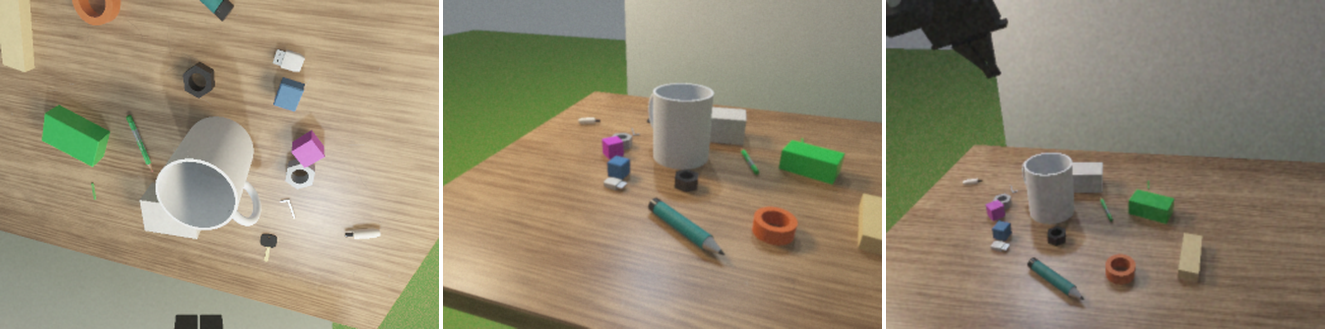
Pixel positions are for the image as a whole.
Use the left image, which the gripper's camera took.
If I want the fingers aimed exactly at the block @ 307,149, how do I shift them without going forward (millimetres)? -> Correction is 123 mm right and 45 mm up.
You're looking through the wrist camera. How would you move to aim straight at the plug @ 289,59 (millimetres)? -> 93 mm right and 139 mm up, roughly.
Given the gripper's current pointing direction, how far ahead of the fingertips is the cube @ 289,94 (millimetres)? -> About 229 mm along the axis.
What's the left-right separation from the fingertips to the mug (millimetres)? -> Approximately 5 mm right.
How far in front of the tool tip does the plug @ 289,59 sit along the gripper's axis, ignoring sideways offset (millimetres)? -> 234 mm in the pointing direction.
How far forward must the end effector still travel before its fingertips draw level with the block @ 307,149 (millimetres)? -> Roughly 240 mm ahead of the tips.
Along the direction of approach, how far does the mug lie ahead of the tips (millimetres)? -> Looks like 293 mm.
